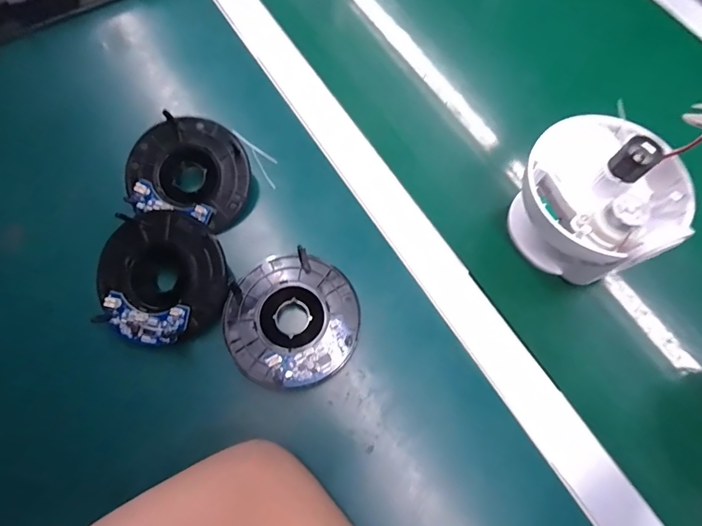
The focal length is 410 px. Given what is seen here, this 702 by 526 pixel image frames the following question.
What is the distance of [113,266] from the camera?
319 millimetres

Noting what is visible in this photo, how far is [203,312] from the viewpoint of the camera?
0.315 metres

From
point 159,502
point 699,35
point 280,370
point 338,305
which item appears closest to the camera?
point 159,502

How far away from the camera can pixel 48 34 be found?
1.372 ft

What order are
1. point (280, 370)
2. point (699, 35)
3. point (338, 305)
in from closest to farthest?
point (280, 370) < point (338, 305) < point (699, 35)

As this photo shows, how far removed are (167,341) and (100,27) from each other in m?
0.353

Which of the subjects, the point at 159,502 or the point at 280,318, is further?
the point at 280,318

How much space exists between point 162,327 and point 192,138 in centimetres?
16.1

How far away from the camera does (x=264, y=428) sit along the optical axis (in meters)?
0.301

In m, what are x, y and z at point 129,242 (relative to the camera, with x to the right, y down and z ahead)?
(-0.174, -0.016, 0.320)

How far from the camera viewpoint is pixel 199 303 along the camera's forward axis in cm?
31.3

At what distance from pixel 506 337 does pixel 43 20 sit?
1.789 ft

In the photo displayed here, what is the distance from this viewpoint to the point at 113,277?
317 mm

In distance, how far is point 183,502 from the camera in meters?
0.219

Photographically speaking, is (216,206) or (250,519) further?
(216,206)

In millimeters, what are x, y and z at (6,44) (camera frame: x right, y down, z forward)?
(-348, -220, 412)

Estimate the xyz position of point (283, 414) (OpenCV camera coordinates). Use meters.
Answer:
(-0.051, 0.114, 0.307)

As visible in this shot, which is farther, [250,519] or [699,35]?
[699,35]

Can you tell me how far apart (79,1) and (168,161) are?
0.240m

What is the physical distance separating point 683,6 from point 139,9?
63.4 cm

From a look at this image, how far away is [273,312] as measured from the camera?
0.318 metres

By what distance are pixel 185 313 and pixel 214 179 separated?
121 millimetres

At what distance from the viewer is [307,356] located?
0.295 metres
